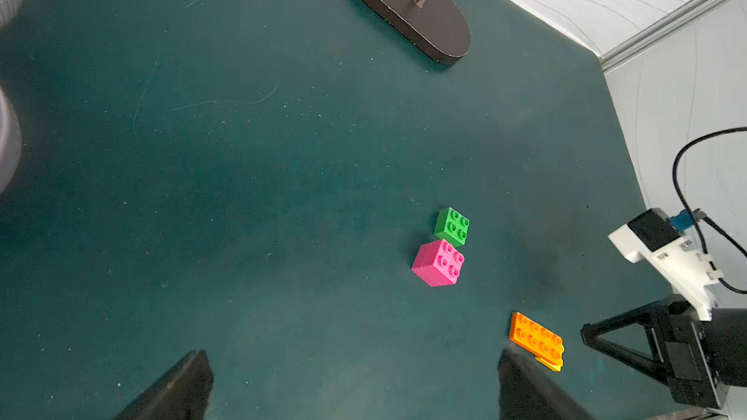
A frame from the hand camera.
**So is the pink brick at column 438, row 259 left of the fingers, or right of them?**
Right.

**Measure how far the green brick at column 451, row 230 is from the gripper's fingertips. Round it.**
28 cm.

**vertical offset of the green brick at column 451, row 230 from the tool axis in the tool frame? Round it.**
Down: 11 cm.

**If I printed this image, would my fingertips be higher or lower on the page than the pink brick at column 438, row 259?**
Lower.

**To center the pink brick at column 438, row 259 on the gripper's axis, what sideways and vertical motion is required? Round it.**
Right: 8 cm; down: 11 cm.

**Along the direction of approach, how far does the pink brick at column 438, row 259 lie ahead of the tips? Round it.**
19 cm.

